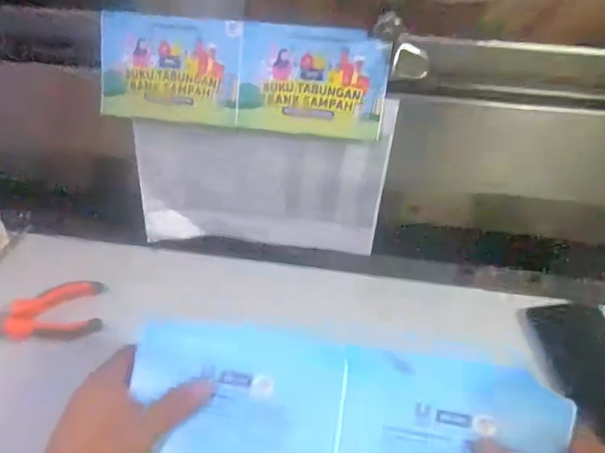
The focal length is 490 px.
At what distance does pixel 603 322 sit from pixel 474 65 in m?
0.609

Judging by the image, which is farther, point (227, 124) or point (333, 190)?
point (333, 190)

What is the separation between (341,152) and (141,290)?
0.879 ft

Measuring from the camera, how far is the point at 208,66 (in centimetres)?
51.9

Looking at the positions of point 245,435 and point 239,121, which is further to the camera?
point 239,121

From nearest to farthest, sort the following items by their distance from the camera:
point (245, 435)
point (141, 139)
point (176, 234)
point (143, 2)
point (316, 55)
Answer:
point (245, 435) → point (316, 55) → point (141, 139) → point (176, 234) → point (143, 2)

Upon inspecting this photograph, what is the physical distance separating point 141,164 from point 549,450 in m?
0.475

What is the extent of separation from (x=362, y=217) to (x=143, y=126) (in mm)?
280

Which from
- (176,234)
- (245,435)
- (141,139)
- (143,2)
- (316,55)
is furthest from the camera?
(143,2)

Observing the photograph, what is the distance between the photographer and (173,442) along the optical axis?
350mm

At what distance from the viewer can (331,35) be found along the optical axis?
0.500 m

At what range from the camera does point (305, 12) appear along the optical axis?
101.9 cm

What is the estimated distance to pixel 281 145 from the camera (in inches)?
22.08

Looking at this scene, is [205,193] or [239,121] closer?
[239,121]

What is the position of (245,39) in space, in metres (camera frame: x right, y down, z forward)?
(-0.061, -0.195, 0.507)

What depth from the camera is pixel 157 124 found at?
547mm

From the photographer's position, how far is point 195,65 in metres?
0.519

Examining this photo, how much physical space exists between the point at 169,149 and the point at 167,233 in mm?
112

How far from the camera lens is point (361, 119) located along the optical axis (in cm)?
53.2

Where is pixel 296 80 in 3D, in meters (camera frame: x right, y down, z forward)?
(-0.008, -0.154, 0.519)

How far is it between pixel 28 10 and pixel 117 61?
0.198 meters

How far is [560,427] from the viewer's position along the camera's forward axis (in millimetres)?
356

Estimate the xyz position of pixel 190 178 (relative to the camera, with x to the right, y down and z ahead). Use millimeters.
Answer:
(-137, -59, 587)
